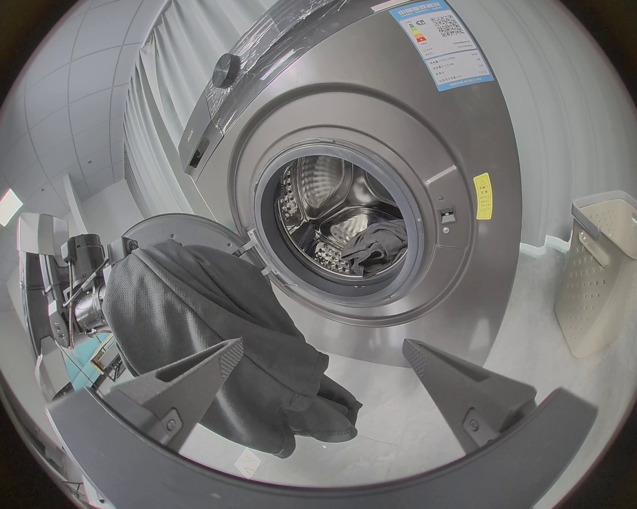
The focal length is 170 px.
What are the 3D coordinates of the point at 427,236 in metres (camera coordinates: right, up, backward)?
(0.147, 0.023, -0.212)

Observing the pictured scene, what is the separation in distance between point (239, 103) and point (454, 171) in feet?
1.038

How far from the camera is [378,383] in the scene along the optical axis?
438 mm

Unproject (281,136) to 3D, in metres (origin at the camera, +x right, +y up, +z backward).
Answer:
(-0.059, 0.178, -0.228)

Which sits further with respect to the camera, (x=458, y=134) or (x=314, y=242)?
(x=314, y=242)

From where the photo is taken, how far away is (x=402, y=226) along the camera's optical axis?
37.0cm

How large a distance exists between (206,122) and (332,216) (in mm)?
480

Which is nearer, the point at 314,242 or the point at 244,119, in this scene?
the point at 244,119

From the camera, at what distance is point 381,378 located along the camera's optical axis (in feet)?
1.464

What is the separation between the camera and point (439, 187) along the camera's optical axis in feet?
0.564

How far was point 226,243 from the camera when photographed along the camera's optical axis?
1.180 ft

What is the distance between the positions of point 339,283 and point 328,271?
0.045 m

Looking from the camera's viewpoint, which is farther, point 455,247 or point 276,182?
point 276,182

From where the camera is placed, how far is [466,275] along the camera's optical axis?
20.6cm

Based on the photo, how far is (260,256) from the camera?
432 millimetres

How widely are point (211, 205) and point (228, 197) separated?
3.74 inches

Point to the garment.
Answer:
(213, 319)

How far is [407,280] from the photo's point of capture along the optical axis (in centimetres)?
26.4
